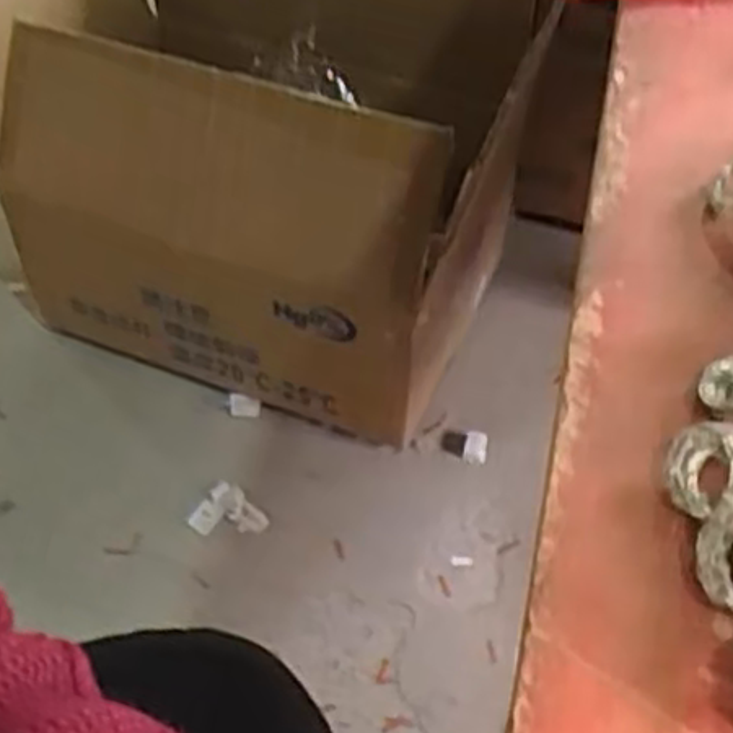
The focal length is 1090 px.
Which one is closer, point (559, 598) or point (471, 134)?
point (559, 598)

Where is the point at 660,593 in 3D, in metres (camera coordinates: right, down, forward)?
(0.078, 0.060, 0.288)

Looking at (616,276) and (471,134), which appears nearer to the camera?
(616,276)

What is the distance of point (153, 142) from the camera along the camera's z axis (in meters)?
0.874

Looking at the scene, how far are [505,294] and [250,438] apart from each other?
1.006ft

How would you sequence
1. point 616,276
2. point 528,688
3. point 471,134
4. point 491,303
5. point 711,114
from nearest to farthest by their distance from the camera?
point 528,688 < point 616,276 < point 711,114 < point 471,134 < point 491,303

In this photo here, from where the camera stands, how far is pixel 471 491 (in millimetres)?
959

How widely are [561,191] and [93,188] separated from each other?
493 millimetres

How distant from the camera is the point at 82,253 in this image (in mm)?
963

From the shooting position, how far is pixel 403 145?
0.771m

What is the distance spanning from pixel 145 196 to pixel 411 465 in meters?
0.328

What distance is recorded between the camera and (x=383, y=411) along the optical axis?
0.938m

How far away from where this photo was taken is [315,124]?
2.615 ft

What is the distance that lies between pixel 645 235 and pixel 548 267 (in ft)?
2.576

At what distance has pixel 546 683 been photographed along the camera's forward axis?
26.9cm

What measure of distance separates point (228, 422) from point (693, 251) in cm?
66.4

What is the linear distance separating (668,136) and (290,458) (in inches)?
24.79

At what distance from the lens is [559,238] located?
1.170 meters

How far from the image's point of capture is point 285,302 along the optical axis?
886mm

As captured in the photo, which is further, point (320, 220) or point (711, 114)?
point (320, 220)

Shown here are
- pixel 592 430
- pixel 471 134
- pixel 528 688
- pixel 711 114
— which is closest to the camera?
pixel 528 688

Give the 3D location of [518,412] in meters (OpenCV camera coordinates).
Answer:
(0.139, 0.043, 0.998)

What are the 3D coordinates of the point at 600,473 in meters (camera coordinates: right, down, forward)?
(0.066, 0.030, 0.310)
